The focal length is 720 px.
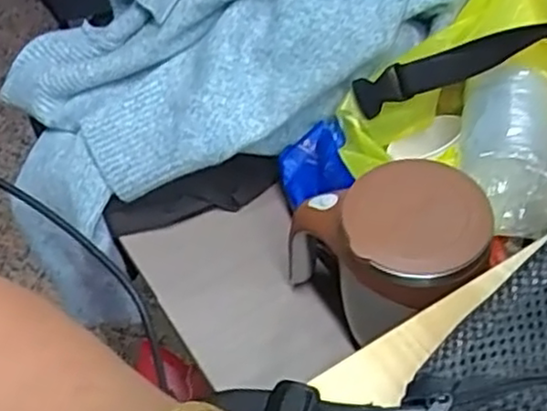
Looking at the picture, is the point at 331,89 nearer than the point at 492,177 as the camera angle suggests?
No

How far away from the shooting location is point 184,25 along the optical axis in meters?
0.57

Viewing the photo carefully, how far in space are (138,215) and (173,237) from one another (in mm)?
35

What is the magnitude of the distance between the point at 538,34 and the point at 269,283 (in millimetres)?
262

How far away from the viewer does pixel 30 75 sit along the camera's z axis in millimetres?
664

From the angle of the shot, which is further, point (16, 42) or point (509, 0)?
point (16, 42)

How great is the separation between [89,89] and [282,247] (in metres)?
0.22

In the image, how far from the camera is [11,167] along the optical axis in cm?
137.7

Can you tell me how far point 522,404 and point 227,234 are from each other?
381 millimetres

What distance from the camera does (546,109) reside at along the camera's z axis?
1.569 ft

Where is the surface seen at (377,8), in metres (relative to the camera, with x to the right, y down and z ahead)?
(0.077, -0.146, 0.536)

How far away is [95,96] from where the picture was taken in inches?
24.74

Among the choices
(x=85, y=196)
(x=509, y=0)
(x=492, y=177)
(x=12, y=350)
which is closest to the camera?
(x=12, y=350)

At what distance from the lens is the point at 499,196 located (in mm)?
470

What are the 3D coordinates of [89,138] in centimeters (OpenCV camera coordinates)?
(-15.1, -5.5, 59.0)

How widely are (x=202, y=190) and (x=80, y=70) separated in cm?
15.5

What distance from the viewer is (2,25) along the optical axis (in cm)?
166.9

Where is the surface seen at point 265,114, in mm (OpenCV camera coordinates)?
(-6, -69, 546)

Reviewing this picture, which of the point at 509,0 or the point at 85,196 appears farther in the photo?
the point at 85,196

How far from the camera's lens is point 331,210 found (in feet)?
1.51

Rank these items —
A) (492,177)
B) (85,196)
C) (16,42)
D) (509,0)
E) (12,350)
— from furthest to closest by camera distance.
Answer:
(16,42)
(85,196)
(509,0)
(492,177)
(12,350)

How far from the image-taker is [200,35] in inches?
23.03
